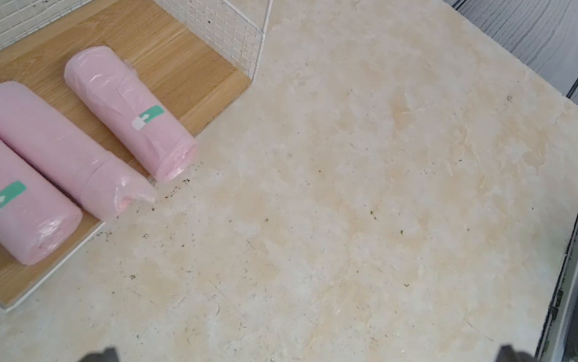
Find the distance between pixel (125, 340) and the camera. Tell me briefly. Answer: About 33.1 centimetres.
Please determine how far apart pixel (519, 64) and pixel (547, 196) are. Tell me briefly. Answer: Approximately 21.2 centimetres.
distance camera pixel (269, 209)
Tell me briefly. Answer: 40.4 centimetres, roughly.
So how far away from us is pixel (418, 69) in this picture? Tell me briefly. Answer: Roughly 54.3 centimetres.
Quick check: how far is pixel (269, 209) from pixel (418, 69)? Tell me briefly. Answer: approx 29.3 centimetres
how far away is pixel (519, 64) from the camera in this shot
Answer in a sentence. Answer: I'd estimate 61.1 centimetres.
Please report the distance between the lens and pixel (463, 136). Tell me briefly. Answer: Roughly 51.4 centimetres from the viewpoint.
Who's farther from the camera here, pixel (111, 171) or pixel (547, 196)? Answer in a sentence. Answer: My answer is pixel (547, 196).
